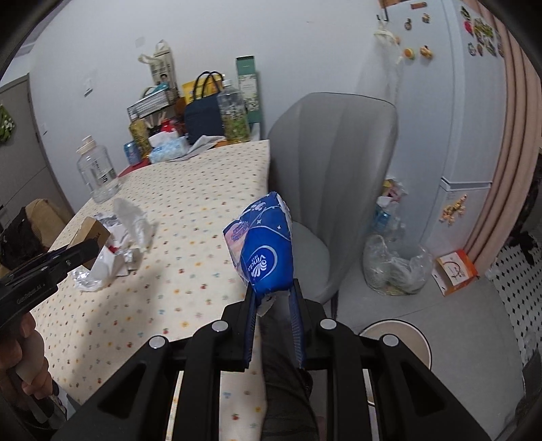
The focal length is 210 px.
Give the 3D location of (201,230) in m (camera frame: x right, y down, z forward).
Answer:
(-0.111, -0.003, 0.319)

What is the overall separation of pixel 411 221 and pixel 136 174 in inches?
50.97

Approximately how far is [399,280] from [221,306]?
90.7cm

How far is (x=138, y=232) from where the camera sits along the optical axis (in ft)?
0.945

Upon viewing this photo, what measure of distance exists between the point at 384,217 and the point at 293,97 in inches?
29.70

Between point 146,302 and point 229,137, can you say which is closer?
point 146,302

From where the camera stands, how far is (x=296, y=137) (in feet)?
2.055

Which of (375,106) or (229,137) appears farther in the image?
(229,137)

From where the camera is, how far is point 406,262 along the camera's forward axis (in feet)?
2.622

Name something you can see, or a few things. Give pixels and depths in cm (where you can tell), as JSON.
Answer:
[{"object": "orange box", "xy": [456, 271]}, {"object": "blue tissue wrapper", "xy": [266, 251], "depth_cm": 11.4}, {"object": "grey chair", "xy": [332, 176], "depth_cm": 55.4}, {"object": "round bin", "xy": [412, 341], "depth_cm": 41.5}]

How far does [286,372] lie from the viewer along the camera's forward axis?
0.207m

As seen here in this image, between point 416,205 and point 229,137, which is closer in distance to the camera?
point 229,137

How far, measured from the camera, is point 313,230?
0.713 meters

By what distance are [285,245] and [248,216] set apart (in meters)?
0.034

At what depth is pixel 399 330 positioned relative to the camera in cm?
44.4

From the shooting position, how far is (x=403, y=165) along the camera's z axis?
2.973 ft

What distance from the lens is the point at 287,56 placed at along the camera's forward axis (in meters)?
0.746

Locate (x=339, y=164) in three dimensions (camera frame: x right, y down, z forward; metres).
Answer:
(0.184, -0.184, 0.516)
